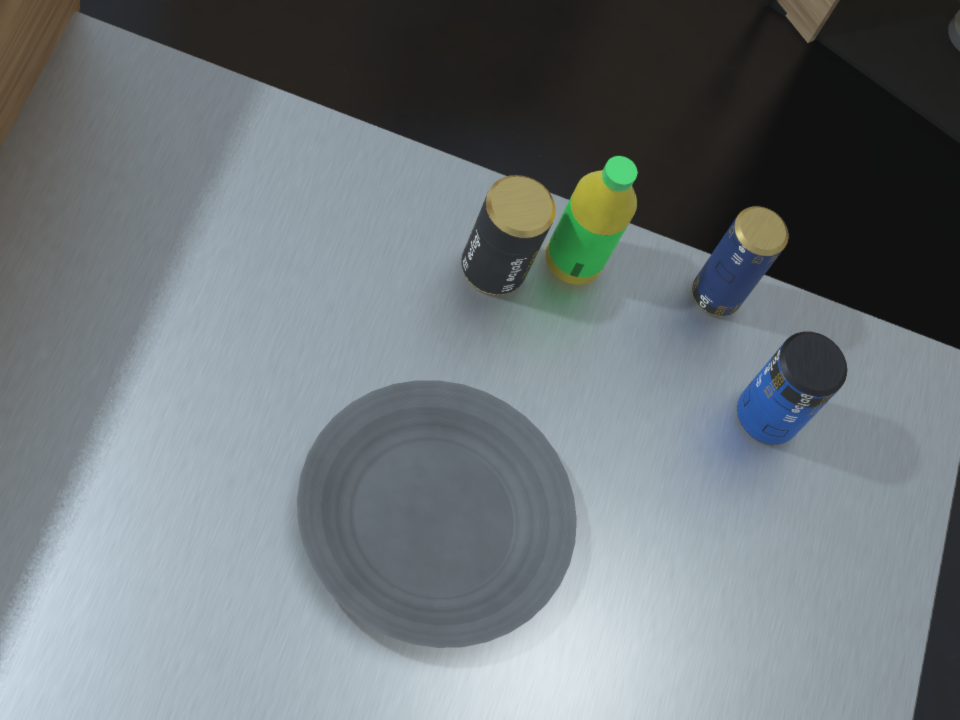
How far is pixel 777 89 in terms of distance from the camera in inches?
109.86

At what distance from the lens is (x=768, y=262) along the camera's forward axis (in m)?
1.606

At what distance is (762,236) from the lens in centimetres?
159.4

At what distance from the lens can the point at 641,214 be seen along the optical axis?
2628 millimetres

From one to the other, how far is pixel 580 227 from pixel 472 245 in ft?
0.342

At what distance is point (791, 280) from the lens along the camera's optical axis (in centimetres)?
263.4

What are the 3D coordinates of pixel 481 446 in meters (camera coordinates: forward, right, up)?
(1.580, 0.001, -0.080)

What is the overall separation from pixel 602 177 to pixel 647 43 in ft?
4.182

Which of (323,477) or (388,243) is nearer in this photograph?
(323,477)

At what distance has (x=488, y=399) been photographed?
1.584m

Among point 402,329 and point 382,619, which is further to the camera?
point 402,329

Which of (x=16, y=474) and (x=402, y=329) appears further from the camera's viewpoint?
(x=402, y=329)

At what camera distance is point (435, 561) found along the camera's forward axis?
1.526m

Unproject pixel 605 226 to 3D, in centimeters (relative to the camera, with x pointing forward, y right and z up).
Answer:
(158.5, 11.7, 12.4)

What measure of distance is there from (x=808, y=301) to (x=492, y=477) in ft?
1.307

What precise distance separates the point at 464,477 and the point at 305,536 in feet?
0.542

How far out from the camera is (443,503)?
155.2 centimetres
